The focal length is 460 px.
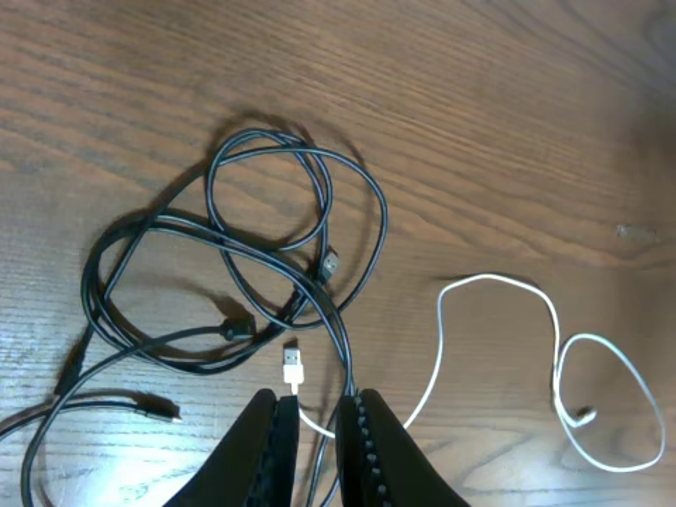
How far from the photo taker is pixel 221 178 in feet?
1.00

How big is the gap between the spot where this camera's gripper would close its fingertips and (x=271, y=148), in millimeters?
225

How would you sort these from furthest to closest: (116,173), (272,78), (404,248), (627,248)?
1. (627,248)
2. (404,248)
3. (272,78)
4. (116,173)

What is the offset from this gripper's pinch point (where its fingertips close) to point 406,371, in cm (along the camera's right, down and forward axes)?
(6.3, 6.7, 30.0)

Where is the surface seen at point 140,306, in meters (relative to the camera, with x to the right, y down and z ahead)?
(-0.128, 0.034, 0.290)

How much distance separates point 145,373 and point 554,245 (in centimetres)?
38.9

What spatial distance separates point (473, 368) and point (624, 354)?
0.750 feet

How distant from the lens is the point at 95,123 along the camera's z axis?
0.27m

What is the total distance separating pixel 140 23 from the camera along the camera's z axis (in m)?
0.27

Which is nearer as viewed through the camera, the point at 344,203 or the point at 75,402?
the point at 75,402

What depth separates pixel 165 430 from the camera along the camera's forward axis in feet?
1.00

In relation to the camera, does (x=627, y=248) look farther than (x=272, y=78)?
Yes

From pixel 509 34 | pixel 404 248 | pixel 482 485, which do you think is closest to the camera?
pixel 404 248

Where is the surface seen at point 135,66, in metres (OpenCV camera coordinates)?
(-0.124, -0.114, 0.274)

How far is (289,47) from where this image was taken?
0.32m

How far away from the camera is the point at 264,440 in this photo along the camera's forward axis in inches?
2.91

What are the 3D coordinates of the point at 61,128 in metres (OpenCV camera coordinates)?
(-0.162, -0.073, 0.259)

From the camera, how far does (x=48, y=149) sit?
257 mm

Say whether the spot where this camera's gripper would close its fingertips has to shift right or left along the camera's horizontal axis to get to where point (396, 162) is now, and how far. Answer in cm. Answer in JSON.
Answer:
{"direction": "right", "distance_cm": 5.1}

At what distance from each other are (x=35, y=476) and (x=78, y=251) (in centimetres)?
14.3

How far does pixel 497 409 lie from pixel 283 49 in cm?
37.7

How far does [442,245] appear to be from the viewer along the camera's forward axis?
1.304 ft

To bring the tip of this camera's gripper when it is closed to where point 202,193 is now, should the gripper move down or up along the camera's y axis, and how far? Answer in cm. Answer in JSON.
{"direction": "up", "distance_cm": 7.4}

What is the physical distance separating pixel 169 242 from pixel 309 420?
0.17m

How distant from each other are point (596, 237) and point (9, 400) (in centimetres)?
53.1

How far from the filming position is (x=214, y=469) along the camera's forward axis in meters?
0.06

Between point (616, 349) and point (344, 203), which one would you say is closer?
point (344, 203)
